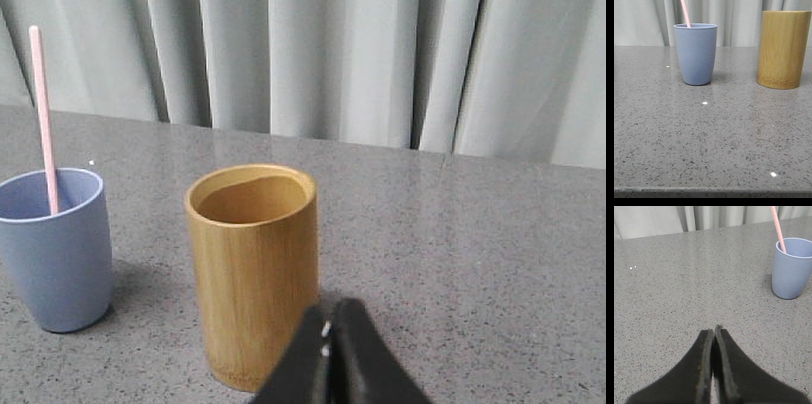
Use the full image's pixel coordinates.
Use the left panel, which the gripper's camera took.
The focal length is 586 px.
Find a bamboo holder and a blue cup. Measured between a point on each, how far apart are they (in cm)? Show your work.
Bamboo holder: at (252, 273), depth ≈ 33.9 cm
Blue cup: at (50, 249), depth ≈ 39.1 cm
Offset in the image plane ≈ 14.0 cm
Depth offset = 39.1 − 33.9 = 5.2 cm
Total distance = √(offset in the image plane² + depth offset²) = √(14.0² + 5.2²) = 14.9 cm
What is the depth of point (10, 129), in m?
0.79
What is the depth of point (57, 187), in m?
0.45
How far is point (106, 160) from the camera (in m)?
0.71
